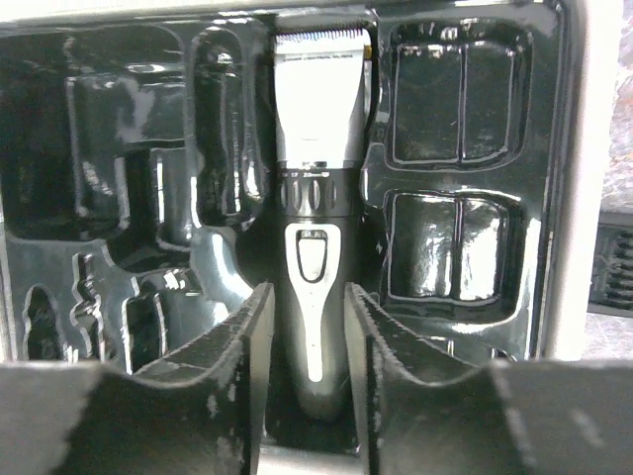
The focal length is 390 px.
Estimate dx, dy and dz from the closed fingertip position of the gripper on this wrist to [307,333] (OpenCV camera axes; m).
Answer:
(-0.002, 0.022, 0.026)

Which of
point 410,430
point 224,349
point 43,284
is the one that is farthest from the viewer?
point 43,284

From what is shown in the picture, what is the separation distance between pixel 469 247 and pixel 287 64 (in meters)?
0.11

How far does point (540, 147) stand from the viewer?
5.45 inches

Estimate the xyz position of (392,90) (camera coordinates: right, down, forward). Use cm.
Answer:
(3.1, -5.9, 15.4)

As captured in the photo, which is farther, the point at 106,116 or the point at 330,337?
the point at 106,116

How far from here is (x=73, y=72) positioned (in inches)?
7.80

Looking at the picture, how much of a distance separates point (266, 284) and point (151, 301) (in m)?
0.07

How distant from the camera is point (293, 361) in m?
0.18

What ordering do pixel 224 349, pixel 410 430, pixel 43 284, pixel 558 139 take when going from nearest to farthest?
pixel 410 430
pixel 224 349
pixel 558 139
pixel 43 284

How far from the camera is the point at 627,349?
0.20 m

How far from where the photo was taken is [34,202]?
198 mm

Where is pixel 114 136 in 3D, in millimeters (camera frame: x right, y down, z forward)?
(-110, -56, 210)

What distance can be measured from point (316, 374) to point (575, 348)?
0.11 meters

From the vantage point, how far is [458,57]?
0.14m

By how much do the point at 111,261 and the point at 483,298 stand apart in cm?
16.8

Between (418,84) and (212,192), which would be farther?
(212,192)

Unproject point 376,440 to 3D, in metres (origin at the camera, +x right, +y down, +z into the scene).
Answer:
(0.017, 0.055, 0.103)

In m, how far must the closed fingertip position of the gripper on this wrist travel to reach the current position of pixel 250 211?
0.05

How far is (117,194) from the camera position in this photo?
0.697 ft

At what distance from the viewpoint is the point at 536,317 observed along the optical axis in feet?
0.49

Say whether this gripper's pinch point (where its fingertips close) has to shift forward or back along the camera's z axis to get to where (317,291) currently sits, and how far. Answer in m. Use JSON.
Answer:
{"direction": "forward", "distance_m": 0.019}

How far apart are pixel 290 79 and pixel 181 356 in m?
0.12

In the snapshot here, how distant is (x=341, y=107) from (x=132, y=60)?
0.363 ft

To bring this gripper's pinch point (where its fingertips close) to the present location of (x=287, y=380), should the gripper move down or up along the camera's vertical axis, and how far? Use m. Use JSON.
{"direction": "down", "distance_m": 0.047}

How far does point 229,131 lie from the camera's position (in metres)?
0.17

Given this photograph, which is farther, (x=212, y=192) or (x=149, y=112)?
(x=149, y=112)
